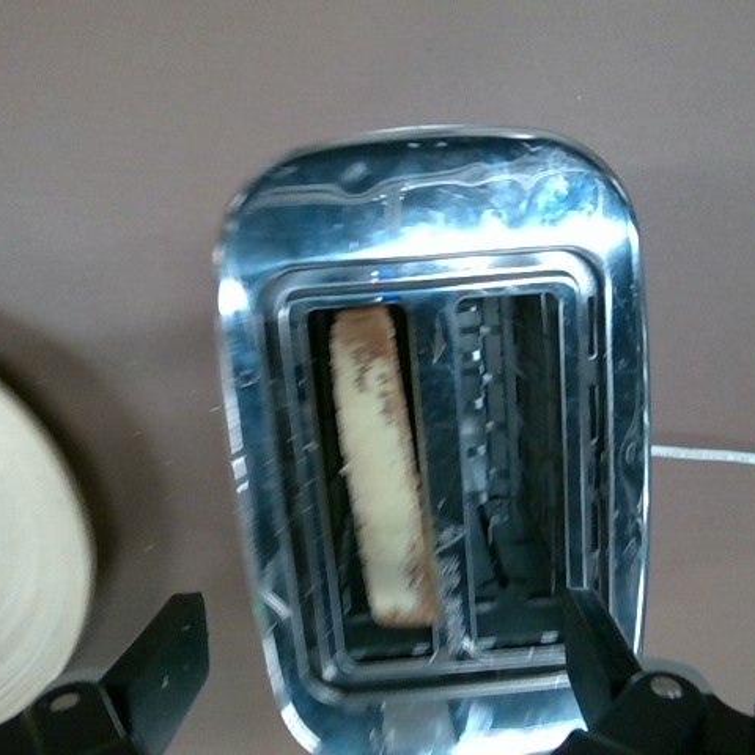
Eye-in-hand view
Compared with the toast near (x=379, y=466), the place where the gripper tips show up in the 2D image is lower.
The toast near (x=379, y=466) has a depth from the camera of 19cm.
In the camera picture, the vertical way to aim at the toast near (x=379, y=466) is up.
